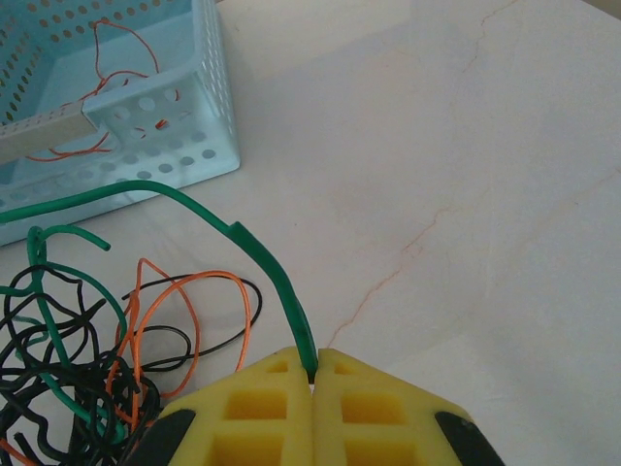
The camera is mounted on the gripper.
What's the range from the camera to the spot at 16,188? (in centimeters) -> 22.4 cm from the camera.
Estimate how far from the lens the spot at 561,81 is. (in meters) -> About 0.237 m.
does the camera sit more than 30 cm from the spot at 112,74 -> Yes
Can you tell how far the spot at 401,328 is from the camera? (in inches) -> About 6.9 in from the camera.
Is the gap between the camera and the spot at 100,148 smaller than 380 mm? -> Yes
